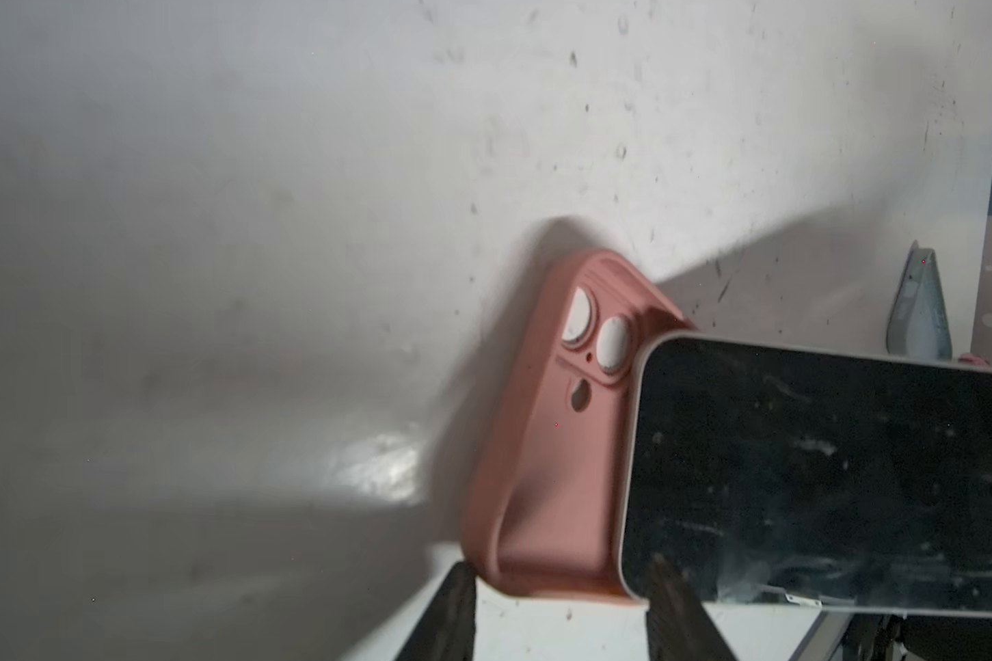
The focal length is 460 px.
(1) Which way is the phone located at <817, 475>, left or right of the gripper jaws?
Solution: That's right.
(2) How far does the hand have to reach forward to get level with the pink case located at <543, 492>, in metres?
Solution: 0.021 metres or so.
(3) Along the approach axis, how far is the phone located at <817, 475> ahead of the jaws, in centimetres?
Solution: Approximately 3.6 centimetres.
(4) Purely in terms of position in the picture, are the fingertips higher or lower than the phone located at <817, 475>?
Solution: In the picture, the fingertips appear lower than the phone located at <817, 475>.
